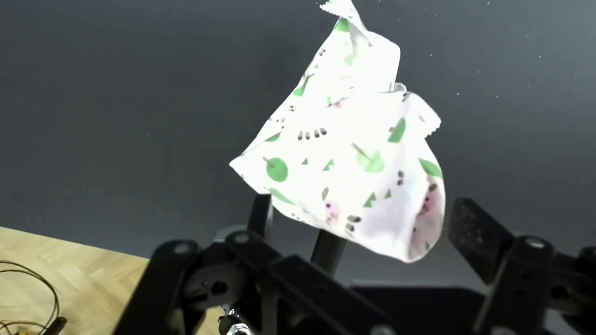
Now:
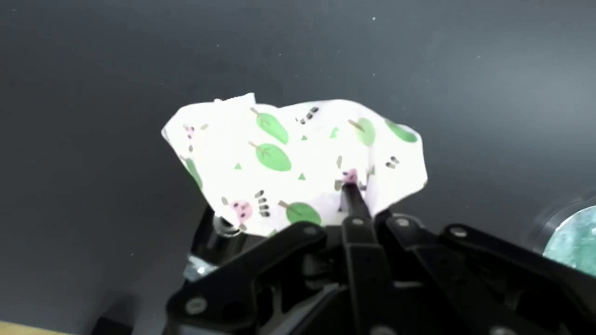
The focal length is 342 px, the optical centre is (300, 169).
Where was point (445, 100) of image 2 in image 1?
[583, 16]
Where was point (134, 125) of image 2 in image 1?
[249, 92]
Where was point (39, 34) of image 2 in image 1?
[166, 20]
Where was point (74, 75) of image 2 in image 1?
[196, 53]
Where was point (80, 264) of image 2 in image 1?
[219, 217]
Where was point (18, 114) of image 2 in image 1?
[159, 93]
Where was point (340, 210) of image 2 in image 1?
moved
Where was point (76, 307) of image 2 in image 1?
hidden
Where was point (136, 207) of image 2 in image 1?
hidden
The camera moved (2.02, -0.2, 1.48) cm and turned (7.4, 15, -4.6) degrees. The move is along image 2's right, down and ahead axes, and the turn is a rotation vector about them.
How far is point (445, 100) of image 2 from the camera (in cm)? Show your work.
In image 1: (583, 16)
Lens distortion: small
Without the rotation = (583, 16) rotated by (-7.4, -15, 4.6) degrees = (456, 100)
Disparity in x = 456 - 445 = 11 px
Pixels from centre = 456 - 300 = 156 px
Depth = (focal length * move right - pixels from centre * move ahead) / disparity = (342 * 2.02 - 156 * 1.48) / 11 = (690.84 - 230.88) / 11 = 459.96 / 11 = 41.8 cm
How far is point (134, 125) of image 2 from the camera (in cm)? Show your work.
In image 1: (249, 92)
Lens distortion: small
Without the rotation = (249, 92) rotated by (-7.4, -15, 4.6) degrees = (159, 126)
Disparity in x = 159 - 134 = 25 px
Pixels from centre = 159 - 300 = -141 px
Depth = (focal length * move right - pixels from centre * move ahead) / disparity = (342 * 2.02 - (-141) * 1.48) / 25 = (690.84 - (-208.68)) / 25 = 899.52 / 25 = 36.0 cm
